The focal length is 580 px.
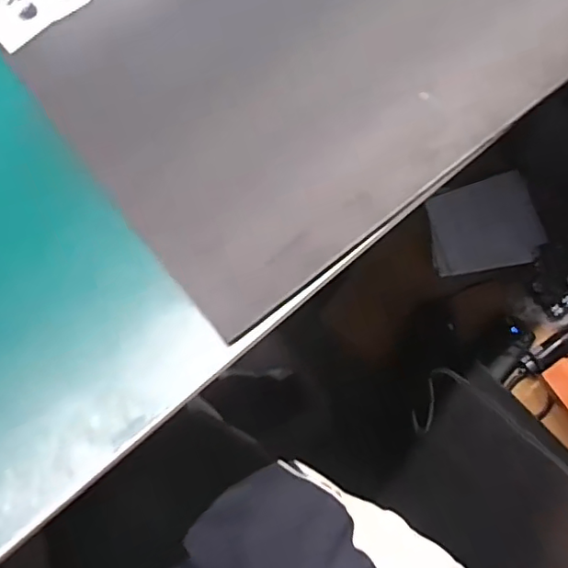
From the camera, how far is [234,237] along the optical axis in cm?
45.4

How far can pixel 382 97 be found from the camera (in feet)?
1.597

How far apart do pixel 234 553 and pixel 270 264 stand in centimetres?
30.7

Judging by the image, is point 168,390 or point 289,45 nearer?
point 168,390

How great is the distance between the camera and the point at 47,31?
0.521 meters

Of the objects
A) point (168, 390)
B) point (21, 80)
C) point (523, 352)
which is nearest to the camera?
point (168, 390)

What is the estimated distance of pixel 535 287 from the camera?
2.995 ft

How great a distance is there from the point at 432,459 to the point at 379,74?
563 mm

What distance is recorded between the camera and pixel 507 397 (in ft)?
2.708

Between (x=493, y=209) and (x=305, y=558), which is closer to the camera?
(x=305, y=558)

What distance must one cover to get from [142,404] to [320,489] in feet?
0.762

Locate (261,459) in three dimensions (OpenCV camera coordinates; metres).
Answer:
(-0.023, 0.193, 0.647)

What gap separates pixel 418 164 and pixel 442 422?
19.65 inches

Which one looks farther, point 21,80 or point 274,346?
point 274,346

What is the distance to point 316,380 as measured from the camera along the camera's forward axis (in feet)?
3.518

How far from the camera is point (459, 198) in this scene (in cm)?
96.1

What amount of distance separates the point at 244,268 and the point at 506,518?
0.592 meters

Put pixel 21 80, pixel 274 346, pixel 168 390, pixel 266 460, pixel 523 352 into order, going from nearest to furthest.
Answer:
pixel 168 390, pixel 21 80, pixel 266 460, pixel 523 352, pixel 274 346

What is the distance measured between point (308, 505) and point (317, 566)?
0.055 meters

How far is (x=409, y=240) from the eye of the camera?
98.1 cm

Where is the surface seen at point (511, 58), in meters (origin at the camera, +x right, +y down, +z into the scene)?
(0.194, -0.192, 0.475)

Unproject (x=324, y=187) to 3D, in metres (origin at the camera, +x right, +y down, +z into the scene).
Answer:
(0.034, -0.077, 0.466)

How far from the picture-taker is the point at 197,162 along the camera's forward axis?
474mm
